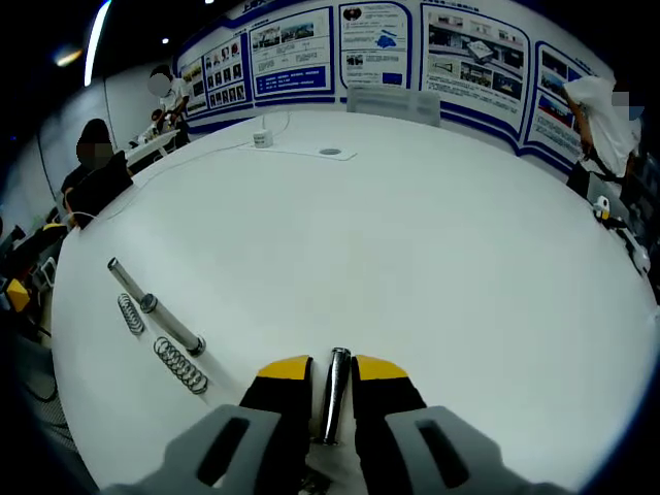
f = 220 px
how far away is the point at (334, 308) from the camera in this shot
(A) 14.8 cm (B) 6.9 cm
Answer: A
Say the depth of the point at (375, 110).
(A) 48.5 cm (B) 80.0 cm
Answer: B
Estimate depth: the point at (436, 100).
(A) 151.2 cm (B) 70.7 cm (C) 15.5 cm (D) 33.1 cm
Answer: B
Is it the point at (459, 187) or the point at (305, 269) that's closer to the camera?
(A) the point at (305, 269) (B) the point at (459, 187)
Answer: A
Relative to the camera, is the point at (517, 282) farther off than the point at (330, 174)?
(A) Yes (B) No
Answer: B
